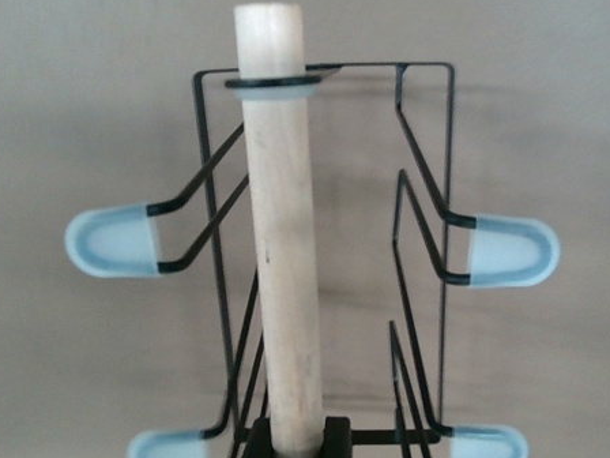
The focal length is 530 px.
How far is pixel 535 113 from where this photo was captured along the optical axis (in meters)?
0.32

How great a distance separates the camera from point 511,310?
0.36 meters

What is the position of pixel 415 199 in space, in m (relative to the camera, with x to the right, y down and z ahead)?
(0.073, -0.019, 0.345)

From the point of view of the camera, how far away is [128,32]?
34.7 cm

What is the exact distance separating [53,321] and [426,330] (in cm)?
28.5

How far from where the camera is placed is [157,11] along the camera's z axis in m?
0.34

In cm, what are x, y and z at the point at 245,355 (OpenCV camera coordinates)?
(-4.4, 9.6, 40.0)

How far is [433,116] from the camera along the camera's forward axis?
330 millimetres

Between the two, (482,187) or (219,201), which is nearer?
(482,187)

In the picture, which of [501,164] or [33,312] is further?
[33,312]

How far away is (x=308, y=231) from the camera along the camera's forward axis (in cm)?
12.2

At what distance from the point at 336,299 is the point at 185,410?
15.8 centimetres

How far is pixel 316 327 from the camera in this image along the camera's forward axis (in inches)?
5.19

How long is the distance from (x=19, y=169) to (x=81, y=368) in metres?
0.16

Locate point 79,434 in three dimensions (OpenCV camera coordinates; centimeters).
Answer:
(-18.8, 17.2, 44.4)

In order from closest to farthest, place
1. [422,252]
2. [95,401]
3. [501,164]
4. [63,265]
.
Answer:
1. [501,164]
2. [422,252]
3. [63,265]
4. [95,401]

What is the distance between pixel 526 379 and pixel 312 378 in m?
0.29

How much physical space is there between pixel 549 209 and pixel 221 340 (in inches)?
9.83

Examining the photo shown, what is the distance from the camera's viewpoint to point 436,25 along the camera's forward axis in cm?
31.6

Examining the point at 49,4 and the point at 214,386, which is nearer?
the point at 49,4

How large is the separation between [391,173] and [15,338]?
1.057ft

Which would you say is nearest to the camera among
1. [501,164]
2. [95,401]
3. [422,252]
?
[501,164]

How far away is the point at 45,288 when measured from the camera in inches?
16.13
